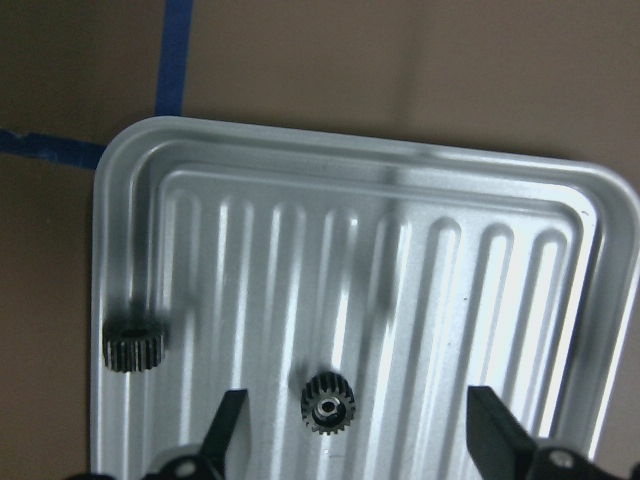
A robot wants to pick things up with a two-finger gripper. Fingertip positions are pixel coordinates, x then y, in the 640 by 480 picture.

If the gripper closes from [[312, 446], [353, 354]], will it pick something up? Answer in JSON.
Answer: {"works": true}

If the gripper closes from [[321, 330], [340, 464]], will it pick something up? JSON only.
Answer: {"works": true}

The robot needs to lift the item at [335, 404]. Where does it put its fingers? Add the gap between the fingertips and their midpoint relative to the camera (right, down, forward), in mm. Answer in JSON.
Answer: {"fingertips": [[270, 435], [390, 367]], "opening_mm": 58, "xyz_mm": [3, 67, 193]}

